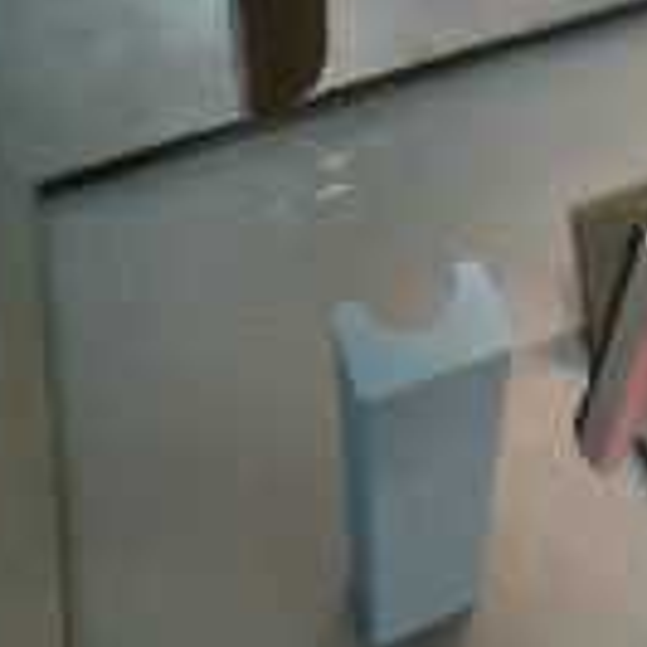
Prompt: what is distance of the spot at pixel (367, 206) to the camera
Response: About 34.9 cm.

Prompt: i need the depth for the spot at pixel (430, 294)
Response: About 32.0 cm.

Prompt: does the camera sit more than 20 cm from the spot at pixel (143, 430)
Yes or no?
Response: Yes.

